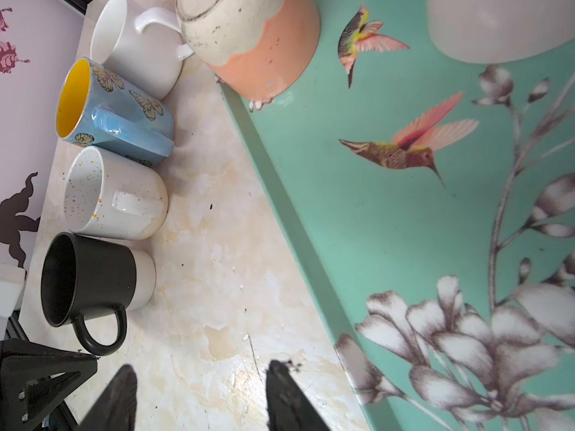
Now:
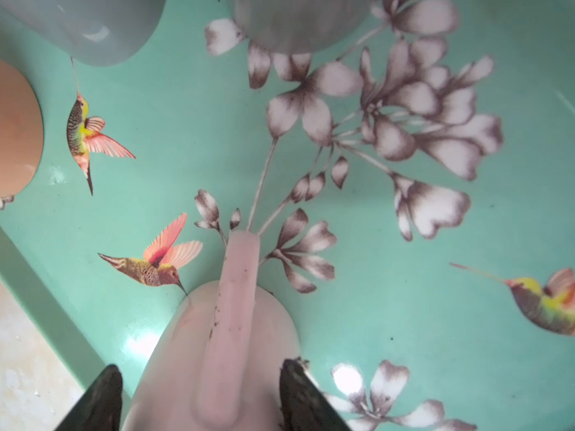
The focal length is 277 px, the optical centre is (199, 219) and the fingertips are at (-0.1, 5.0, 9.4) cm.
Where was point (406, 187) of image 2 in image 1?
out of view
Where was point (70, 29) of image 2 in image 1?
out of view
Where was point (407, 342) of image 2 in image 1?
out of view
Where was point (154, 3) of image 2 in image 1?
out of view
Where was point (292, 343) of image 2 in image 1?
out of view
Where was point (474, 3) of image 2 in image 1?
out of view
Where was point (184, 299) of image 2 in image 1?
[434, 185]
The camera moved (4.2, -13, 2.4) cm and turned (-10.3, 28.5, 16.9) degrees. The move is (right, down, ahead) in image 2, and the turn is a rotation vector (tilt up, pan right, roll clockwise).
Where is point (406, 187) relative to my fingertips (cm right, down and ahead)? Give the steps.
In image 1: out of view, so can't triangulate
Estimated depth ≈ 14.1 cm
Right of the camera = (x − centre x) × depth / focal length = (406 − 199) × 14.1 / 277 = 10.5 cm
Down from the camera = (y − centre y) × depth / focal length = (187 − 219) × 14.1 / 277 = -1.6 cm
Offset = (right, down, depth) − fingertips = (10.5, -1.6, 14.1) − (-0.1, 5.0, 9.4) = (10.6, -6.6, 4.7) cm
Between the fingers? no
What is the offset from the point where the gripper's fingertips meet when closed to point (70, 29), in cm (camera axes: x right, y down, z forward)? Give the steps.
In image 1: out of view, so can't triangulate
Estimated depth ≈ 13.2 cm
Right of the camera ≈ -6.1 cm
Down from the camera ≈ -8.5 cm
Offset = (right, down, depth) − fingertips = (-6.1, -8.5, 13.2) − (-0.1, 5.0, 9.4) = (-6.0, -13.5, 3.8) cm
Between the fingers? no
